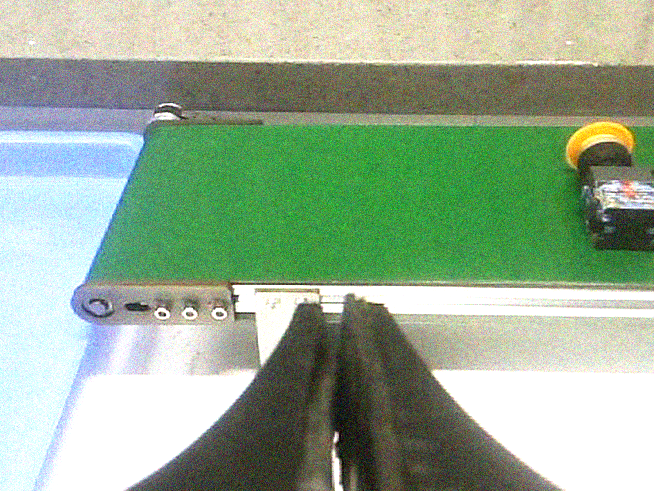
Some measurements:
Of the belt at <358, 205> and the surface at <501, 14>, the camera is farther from the surface at <501, 14>.
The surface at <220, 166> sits 43.2 centimetres from the camera.
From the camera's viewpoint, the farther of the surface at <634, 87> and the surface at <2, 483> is the surface at <634, 87>.
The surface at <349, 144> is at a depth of 44.8 centimetres.
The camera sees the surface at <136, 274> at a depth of 36.4 centimetres.
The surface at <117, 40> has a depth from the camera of 50.8 centimetres.
